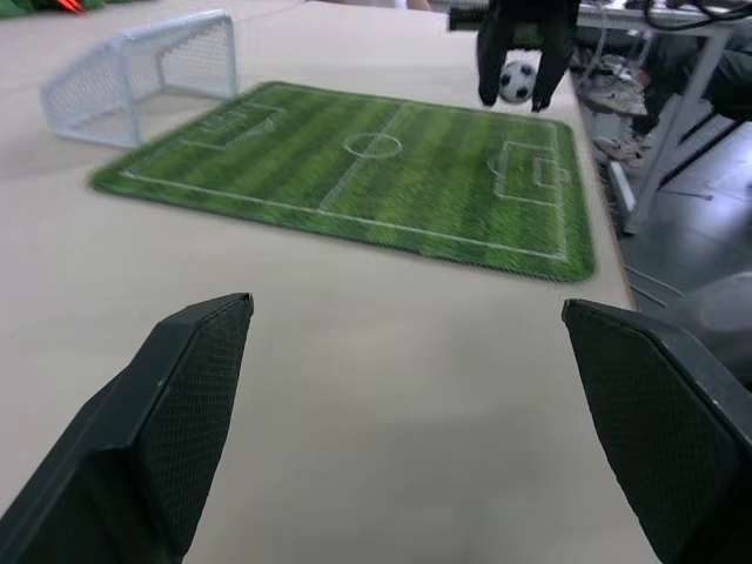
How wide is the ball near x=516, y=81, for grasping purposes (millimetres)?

Close to 20 mm.

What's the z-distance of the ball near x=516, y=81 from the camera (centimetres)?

Maybe 28.5 cm.

